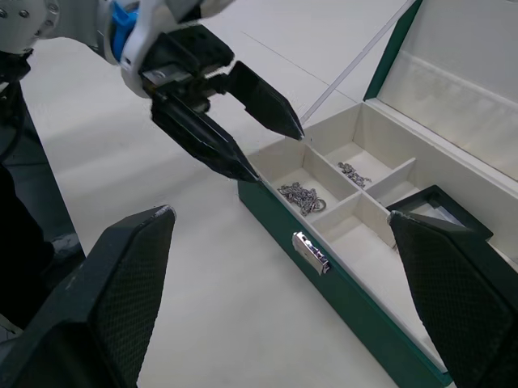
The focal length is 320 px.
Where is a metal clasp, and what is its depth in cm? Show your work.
Position in the image: (303, 246)
Edge pixels: (293, 235), (327, 270)
Span in pixels = √((327 − 293)² + (270 − 235)²) = 49 px
Actual span ≈ 3.6 cm
Distance = focal length × actual span ÷ span in pixels = 320 × 3.6 ÷ 49 = 23.5 cm
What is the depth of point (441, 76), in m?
0.305
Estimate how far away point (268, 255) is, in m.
0.294
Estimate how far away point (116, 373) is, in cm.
6.0
